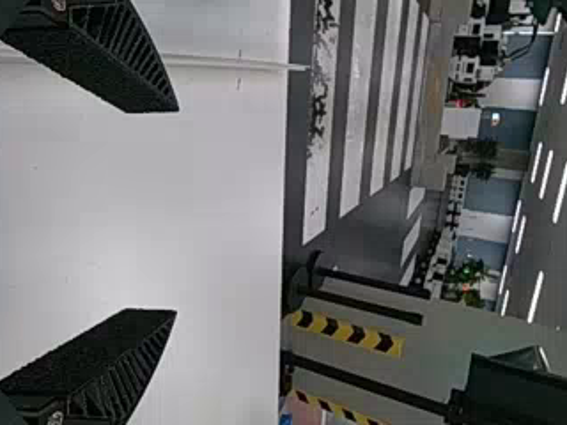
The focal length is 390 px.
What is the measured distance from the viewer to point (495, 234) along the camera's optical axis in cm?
1376.1

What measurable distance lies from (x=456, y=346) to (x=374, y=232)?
2.41m

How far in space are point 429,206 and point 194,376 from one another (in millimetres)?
9960

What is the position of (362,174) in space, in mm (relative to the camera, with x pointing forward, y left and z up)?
(3753, -784, 377)

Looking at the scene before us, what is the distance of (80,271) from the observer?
1.212 ft

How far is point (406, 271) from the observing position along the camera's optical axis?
789.7cm

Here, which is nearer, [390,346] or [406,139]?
[390,346]

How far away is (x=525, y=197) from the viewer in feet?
38.62

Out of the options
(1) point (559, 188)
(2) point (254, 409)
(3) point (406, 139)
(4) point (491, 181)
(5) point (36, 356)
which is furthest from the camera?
(4) point (491, 181)

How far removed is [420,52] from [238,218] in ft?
18.45

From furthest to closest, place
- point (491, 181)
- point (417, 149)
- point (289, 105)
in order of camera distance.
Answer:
1. point (491, 181)
2. point (417, 149)
3. point (289, 105)

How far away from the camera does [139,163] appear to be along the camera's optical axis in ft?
1.34

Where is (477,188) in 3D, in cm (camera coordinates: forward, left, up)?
(1388.2, -730.2, 90.2)

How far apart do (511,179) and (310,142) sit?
13.46 metres

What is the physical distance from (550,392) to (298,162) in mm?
1742

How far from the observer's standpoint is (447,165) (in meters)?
7.91

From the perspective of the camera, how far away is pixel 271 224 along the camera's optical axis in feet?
2.24

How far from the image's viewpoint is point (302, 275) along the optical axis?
8.935 feet

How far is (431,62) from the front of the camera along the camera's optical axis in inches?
238.11

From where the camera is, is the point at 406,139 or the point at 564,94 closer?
the point at 406,139

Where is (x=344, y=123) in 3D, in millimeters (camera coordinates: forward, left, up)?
(3064, -497, 722)

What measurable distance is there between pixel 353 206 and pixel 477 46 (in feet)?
20.97

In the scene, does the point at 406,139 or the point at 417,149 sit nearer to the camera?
the point at 406,139
